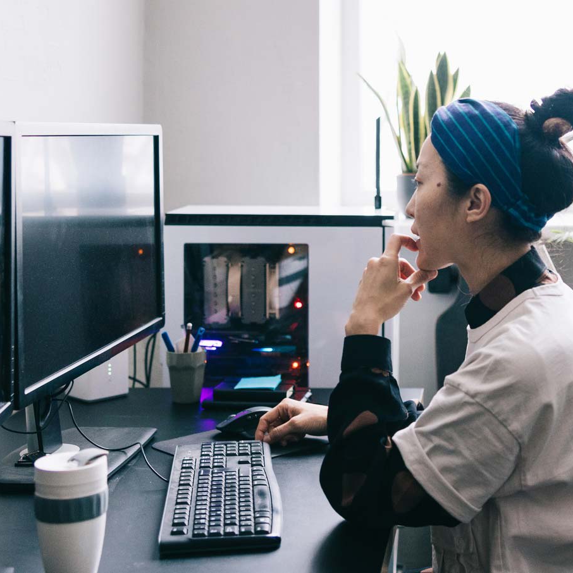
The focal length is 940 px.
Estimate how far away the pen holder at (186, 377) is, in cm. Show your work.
Endpoints: (186, 352), (186, 405)
Actual size ≈ 9.8 cm
Apparent size = 405 - 352 = 53 px
Depth = focal length × actual size / apparent size = 940 × 9.8 / 53 = 173.8 cm
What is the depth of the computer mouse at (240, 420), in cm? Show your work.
Endpoints: (218, 431), (271, 408)
Actual size ≈ 9.4 cm
Apparent size = √((271 - 218)² + (431 - 408)²) = 58 px
Depth = focal length × actual size / apparent size = 940 × 9.4 / 58 = 152.3 cm
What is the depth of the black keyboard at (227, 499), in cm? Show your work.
Endpoints: (163, 507), (282, 507)
Actual size ≈ 14.3 cm
Apparent size = 282 - 163 = 119 px
Depth = focal length × actual size / apparent size = 940 × 14.3 / 119 = 113.0 cm
